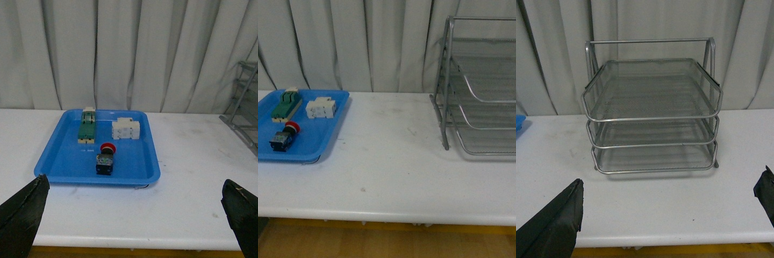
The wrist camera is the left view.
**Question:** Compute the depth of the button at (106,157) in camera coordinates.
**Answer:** 0.475 metres

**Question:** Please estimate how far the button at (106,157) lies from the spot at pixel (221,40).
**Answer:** 0.455 metres

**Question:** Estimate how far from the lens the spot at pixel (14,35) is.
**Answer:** 0.596 metres

